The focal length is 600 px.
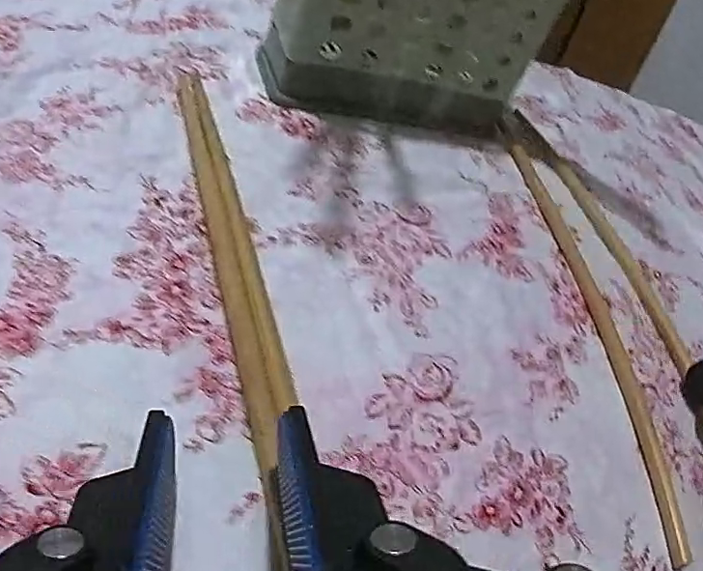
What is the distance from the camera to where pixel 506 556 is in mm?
154

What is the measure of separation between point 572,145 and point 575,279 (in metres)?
0.142

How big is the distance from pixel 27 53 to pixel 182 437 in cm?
20.2

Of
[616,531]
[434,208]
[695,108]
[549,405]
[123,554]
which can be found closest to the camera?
[123,554]

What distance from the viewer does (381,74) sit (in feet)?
0.886

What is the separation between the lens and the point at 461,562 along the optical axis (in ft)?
0.260

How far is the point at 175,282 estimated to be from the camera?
0.176 metres

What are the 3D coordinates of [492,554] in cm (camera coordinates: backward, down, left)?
(-15.3, 7.4, -4.3)

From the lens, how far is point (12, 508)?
0.374ft

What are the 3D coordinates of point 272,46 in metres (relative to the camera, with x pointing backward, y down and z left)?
(-0.276, -0.117, 0.035)

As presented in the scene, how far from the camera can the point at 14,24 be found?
0.246 m

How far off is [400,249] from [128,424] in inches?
4.79

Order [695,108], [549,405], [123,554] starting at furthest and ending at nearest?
[695,108] > [549,405] > [123,554]

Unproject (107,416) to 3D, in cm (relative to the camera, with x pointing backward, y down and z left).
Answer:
(-14.0, 3.4, 6.1)

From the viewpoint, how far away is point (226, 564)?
126 mm

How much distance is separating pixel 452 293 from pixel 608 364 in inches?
2.95

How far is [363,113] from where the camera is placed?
0.935 feet

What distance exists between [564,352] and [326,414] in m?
0.106

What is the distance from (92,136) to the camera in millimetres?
208

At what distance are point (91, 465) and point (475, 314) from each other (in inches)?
5.54

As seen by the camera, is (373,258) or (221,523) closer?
(221,523)

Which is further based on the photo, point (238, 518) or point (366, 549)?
point (238, 518)

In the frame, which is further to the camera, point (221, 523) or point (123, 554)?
point (221, 523)
